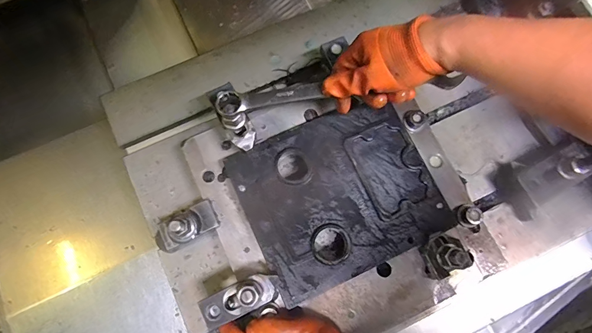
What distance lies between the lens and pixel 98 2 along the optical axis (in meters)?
1.077

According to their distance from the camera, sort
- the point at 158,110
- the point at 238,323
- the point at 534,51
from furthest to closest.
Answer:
the point at 158,110 → the point at 238,323 → the point at 534,51

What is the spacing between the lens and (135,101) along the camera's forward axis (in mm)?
553

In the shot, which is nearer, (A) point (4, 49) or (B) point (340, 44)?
(B) point (340, 44)

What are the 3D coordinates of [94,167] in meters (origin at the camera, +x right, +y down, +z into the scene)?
(-0.331, 0.002, 0.578)

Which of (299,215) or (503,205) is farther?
(503,205)

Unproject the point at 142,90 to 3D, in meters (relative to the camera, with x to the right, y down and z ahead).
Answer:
(-0.245, -0.122, 0.560)

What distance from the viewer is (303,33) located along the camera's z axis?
57.4 cm

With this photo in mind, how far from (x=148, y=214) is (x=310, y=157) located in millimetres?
253

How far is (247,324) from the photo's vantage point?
0.435 meters

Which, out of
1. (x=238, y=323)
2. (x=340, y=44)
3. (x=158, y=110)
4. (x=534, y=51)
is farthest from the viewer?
(x=158, y=110)

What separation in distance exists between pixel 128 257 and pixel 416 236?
0.430 m

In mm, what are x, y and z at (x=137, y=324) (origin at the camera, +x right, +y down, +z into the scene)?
(-242, 241, 537)

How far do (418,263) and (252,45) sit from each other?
417 millimetres

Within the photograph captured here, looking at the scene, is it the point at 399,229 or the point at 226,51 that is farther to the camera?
the point at 226,51

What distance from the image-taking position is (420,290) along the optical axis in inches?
18.42

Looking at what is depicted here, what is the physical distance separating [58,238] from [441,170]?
1.944 ft

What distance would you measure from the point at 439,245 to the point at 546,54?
0.259 metres

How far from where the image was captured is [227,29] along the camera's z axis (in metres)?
0.929

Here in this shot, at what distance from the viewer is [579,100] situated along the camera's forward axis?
26.0 cm

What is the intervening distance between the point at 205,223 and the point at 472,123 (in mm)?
427

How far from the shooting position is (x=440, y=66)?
0.335 m

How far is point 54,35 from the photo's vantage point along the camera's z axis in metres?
1.087
